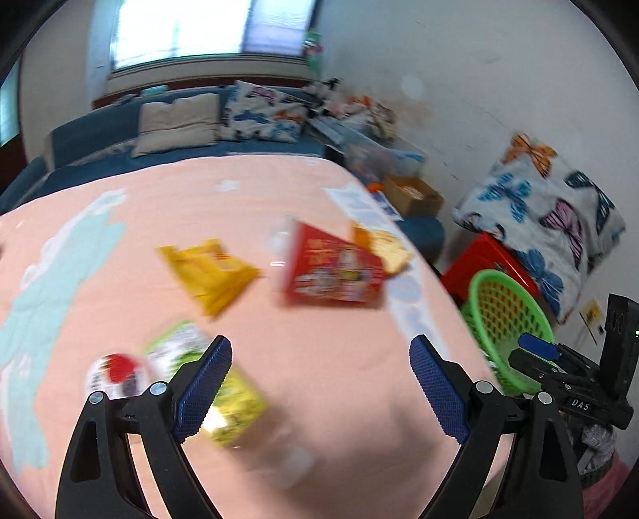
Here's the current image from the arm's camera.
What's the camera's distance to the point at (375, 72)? About 121.3 centimeters from the camera.
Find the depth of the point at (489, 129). That's 74.2 centimeters.
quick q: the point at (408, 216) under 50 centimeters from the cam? No
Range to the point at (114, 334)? That's 19.1 centimeters.
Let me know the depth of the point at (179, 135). 122.9 centimeters from the camera.
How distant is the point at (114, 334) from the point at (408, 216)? My estimate is 111.4 centimeters.
